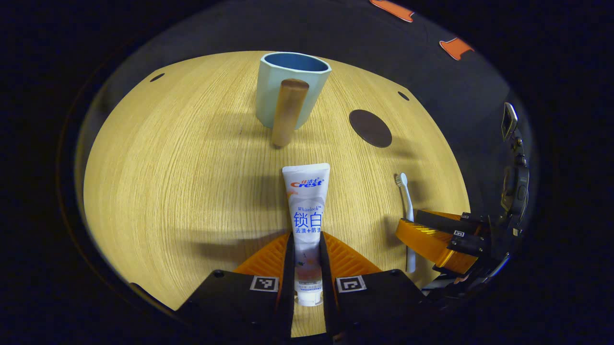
Between pixel (252,141) and pixel (370,155), the more distant from the lens is pixel (370,155).
Out of pixel (234,95) and pixel (359,106), closest to the camera is pixel (234,95).
The distance from pixel (359,106) to pixel (257,258) is 33 cm.
The picture puts pixel (260,259) at a depth of 9 cm.
From the lens, pixel (387,118) is about 29 cm away.
Pixel (387,118) lies at a distance from pixel (370,155) of about 16 cm.
